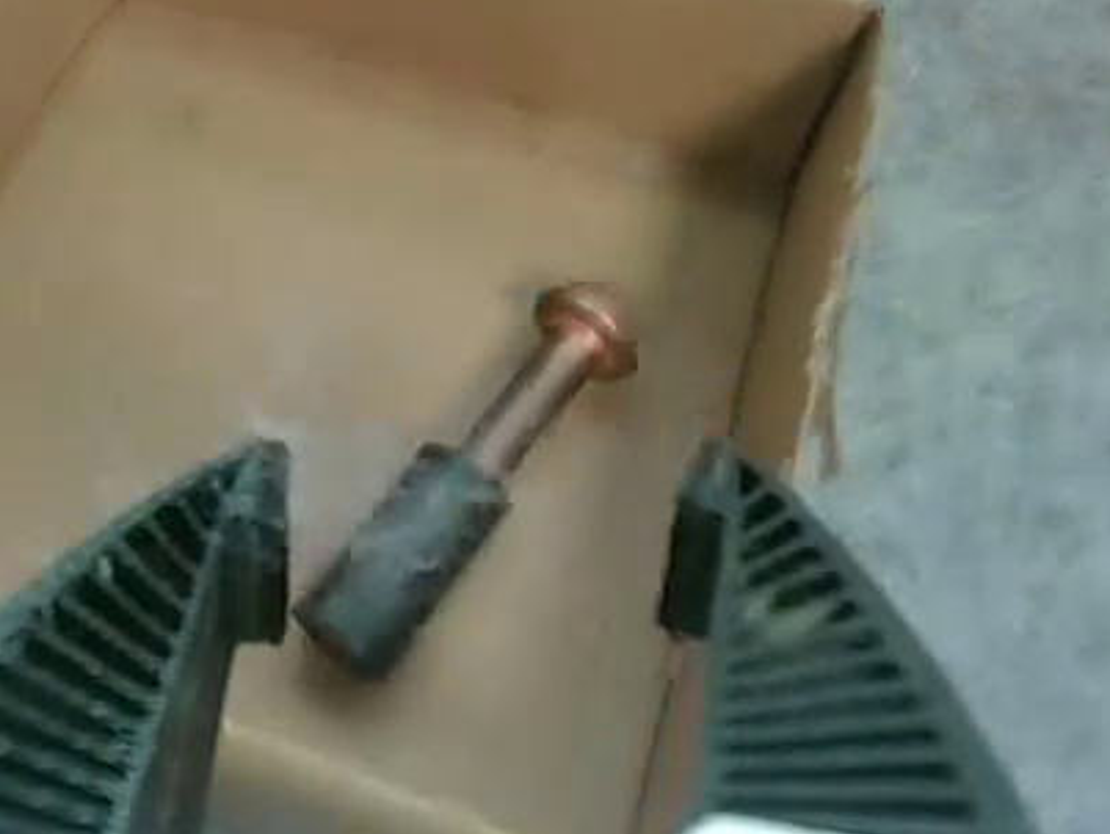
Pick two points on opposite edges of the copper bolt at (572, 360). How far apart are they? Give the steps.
Physical size ≈ 3.5 cm
Edge pixels: (520, 462), (608, 290)
Size in pixels = sqrt((608 - 520)^2 + (462 - 290)^2) = 193 px
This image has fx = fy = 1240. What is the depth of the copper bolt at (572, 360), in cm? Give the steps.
Depth = focal length * physical size / size in pixels = 1240 * 3.5 / 193 = 22.5 cm
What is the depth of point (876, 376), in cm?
22.6
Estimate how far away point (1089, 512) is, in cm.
21.1
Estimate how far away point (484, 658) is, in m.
0.199
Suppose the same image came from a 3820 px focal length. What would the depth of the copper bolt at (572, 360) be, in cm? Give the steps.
Depth = focal length * physical size / size in pixels = 3820 * 3.5 / 193 = 69.3 cm
